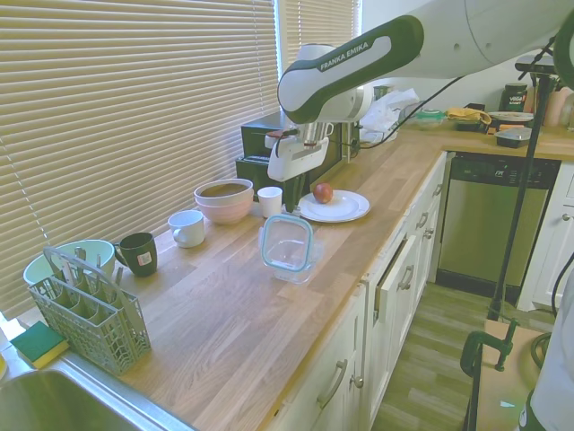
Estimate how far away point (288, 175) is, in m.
0.72
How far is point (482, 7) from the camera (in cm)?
39.7
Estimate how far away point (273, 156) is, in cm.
69.4
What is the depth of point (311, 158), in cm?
78.4
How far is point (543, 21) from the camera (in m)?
0.38
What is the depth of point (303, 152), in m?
0.74
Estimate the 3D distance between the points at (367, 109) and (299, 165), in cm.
17.9
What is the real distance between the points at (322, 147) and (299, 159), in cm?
11.1
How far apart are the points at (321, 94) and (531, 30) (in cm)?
26.3
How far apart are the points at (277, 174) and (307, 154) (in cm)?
10.0
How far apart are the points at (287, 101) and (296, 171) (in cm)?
19.1
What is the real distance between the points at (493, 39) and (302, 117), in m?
0.28
